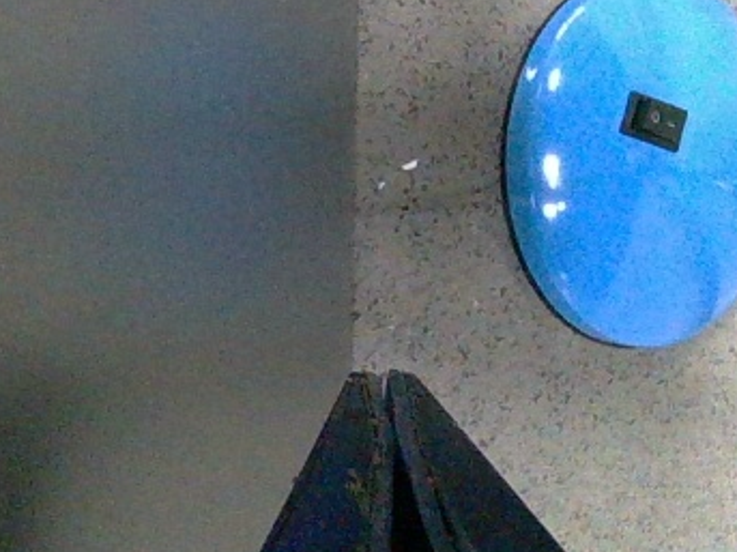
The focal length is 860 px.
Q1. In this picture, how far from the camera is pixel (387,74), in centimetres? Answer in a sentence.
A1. It's roughly 26.5cm from the lens.

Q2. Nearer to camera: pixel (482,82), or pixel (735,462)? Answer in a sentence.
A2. Pretty sure it's pixel (482,82).

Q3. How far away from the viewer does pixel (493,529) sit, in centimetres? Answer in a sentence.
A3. It's roughly 7.6cm from the lens.

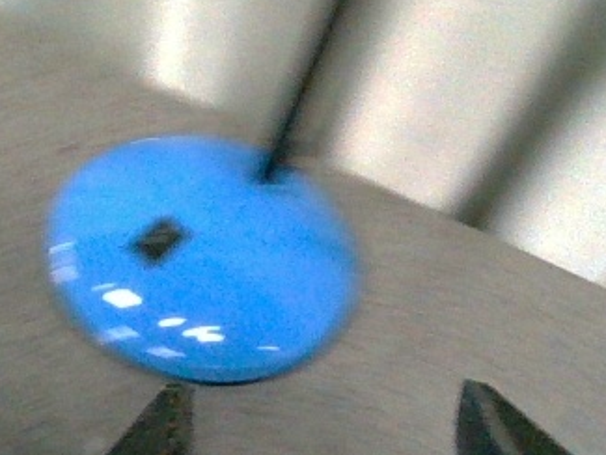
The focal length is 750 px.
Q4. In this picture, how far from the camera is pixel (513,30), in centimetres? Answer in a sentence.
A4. It's roughly 34.9cm from the lens.

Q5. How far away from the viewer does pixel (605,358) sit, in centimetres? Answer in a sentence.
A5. It's roughly 38.1cm from the lens.

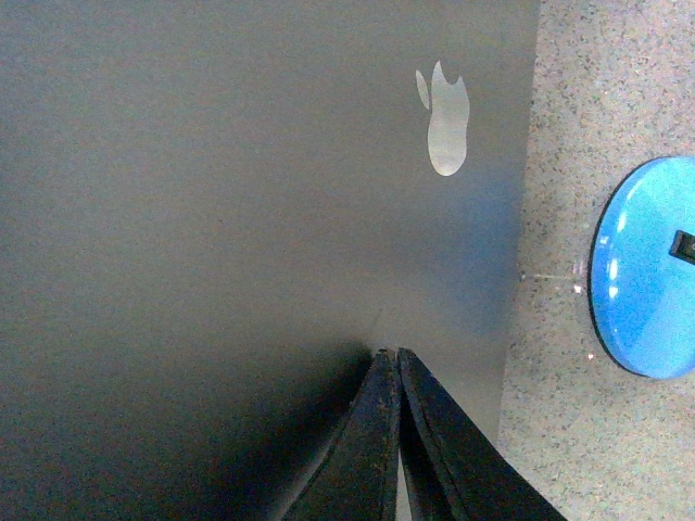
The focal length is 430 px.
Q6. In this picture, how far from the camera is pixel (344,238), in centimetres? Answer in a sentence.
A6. It's roughly 9.2cm from the lens.

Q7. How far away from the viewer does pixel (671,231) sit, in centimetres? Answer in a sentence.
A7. It's roughly 24.2cm from the lens.

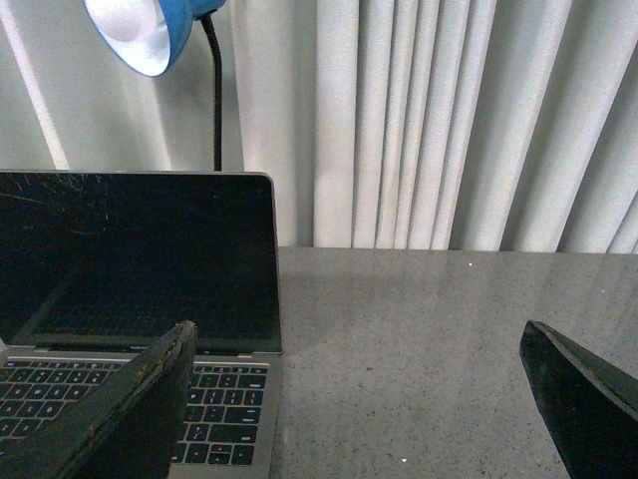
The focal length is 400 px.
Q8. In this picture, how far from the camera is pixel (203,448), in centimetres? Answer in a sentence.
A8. It's roughly 33.2cm from the lens.

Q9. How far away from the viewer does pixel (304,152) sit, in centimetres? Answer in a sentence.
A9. It's roughly 57.9cm from the lens.

